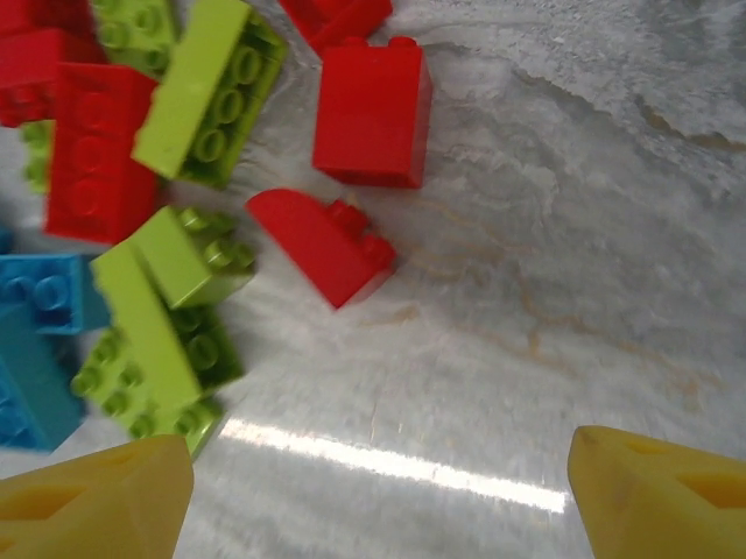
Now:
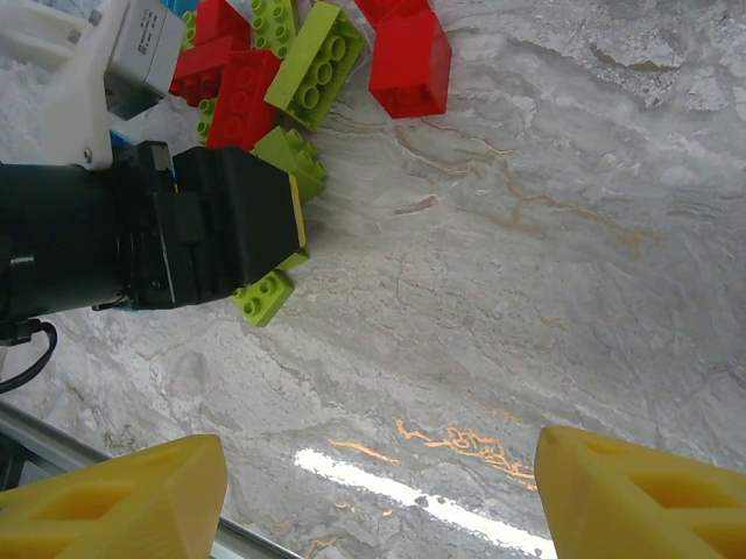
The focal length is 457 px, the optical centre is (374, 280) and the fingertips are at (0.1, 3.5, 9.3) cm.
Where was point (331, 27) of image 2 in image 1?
[237, 37]
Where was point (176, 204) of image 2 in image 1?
out of view
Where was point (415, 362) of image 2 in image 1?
[404, 528]
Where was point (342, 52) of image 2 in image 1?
[255, 70]
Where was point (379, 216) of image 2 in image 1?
[336, 327]
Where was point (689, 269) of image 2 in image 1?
out of view
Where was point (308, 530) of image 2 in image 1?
out of view
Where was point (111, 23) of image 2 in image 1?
out of view
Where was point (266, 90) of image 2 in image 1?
[135, 137]
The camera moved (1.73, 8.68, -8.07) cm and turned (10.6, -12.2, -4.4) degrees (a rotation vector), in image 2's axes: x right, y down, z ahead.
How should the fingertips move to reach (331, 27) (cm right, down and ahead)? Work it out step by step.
Same point in image 1: (237, 37)
Lens distortion: small
Without the rotation = (237, 37) rotated by (-10.6, 12.2, 4.4) degrees = (358, 138)
Disparity in y = 138 - 27 = 111 px
Pixels from centre = 138 - 280 = -142 px
Depth = (focal length * move down - pixels from centre * move ahead) / disparity = (457 * 8.68 - (-142) * (-8.07)) / 111 = (3966.76 - 1145.94) / 111 = 2820.82 / 111 = 25.4 cm
Right of the camera = (x - centre x) * depth / focal length = (331 - 374) * 25.4 / 457 = -2.4 cm
Down from the camera = (y - centre y) * depth / focal length = (27 - 280) * 25.4 / 457 = -14.1 cm
Offset = (right, down, depth) - fingertips = (-2.4, -14.1, 25.4) - (0.1, 3.5, 9.3) = (-2.5, -17.6, 16.1) cm
If I closed now, would that point be between the fingertips? no
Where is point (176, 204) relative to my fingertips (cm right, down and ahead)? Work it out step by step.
Same point in image 1: out of view, so can't triangulate
Estimated depth: about 16.5 cm
Right of the camera = (x - centre x) * depth / focal length = (176 - 374) * 16.5 / 457 = -7.1 cm
Down from the camera = (y - centre y) * depth / focal length = (204 - 280) * 16.5 / 457 = -2.7 cm
Offset = (right, down, depth) - fingertips = (-7.1, -2.7, 16.5) - (0.1, 3.5, 9.3) = (-7.2, -6.2, 7.2) cm
If I closed now, would that point be between the fingertips? no
